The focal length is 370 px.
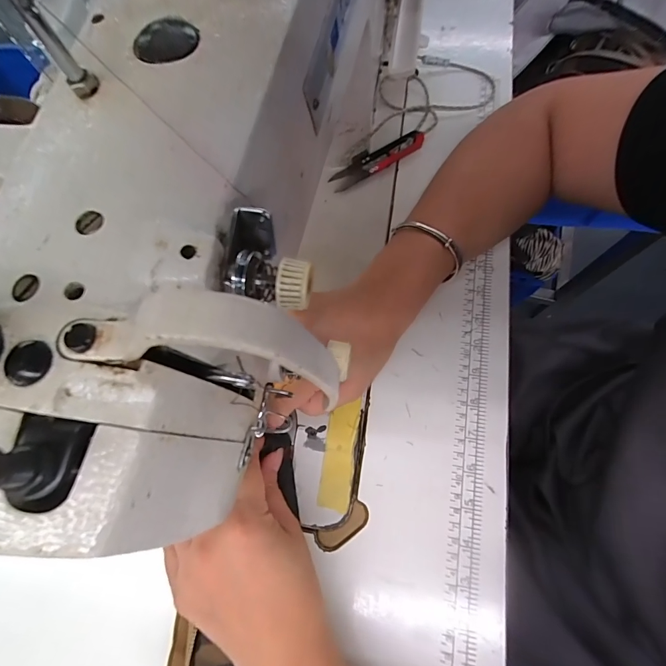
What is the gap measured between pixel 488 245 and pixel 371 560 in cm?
26.6

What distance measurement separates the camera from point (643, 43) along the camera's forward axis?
0.497m

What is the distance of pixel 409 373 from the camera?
1.017 ft

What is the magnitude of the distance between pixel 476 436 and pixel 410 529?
3.41 inches

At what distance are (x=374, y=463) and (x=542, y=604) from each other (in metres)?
0.196

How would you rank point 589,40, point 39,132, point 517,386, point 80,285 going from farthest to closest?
point 589,40 > point 517,386 > point 39,132 > point 80,285

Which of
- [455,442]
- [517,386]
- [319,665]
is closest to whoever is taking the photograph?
[319,665]

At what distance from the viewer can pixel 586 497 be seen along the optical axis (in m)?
0.344

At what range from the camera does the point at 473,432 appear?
293mm

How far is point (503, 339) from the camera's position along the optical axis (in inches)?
12.46

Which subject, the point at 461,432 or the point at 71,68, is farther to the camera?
the point at 461,432

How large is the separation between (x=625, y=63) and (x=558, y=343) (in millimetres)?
384

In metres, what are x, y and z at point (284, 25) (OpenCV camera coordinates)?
(-0.017, -0.111, 0.133)

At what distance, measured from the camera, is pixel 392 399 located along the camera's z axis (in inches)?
11.98

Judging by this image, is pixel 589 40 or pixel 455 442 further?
pixel 589 40

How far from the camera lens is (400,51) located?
396mm

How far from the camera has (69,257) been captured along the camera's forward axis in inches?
3.90

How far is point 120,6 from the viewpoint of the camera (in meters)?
0.131

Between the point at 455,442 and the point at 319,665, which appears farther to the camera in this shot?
the point at 455,442

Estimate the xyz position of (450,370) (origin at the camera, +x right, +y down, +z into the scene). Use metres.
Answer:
(0.098, 0.031, 0.309)

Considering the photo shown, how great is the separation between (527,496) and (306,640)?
0.267 metres

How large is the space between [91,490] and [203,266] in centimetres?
6.0

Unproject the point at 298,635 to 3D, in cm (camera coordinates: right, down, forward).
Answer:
(-2.0, 17.1, 20.9)
